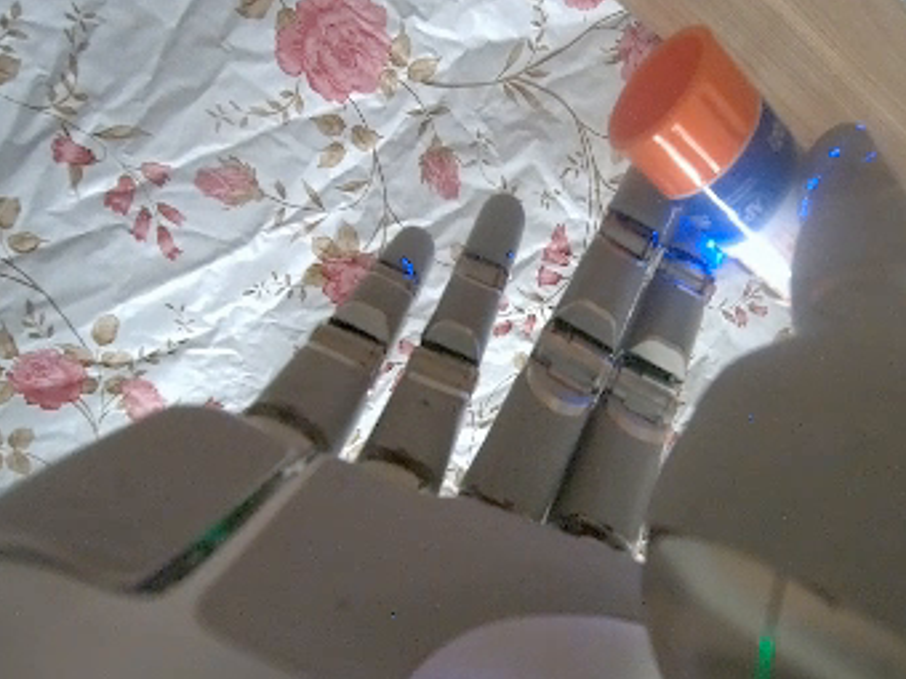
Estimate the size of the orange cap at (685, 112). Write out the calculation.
Real span: about 2.7 cm
Endpoints: (639, 66), (733, 160)
Span in the image = sqrt((733 - 639)^2 + (160 - 66)^2) = 133 px
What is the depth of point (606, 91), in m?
0.53
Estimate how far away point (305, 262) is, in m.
0.50
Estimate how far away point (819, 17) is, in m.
0.37
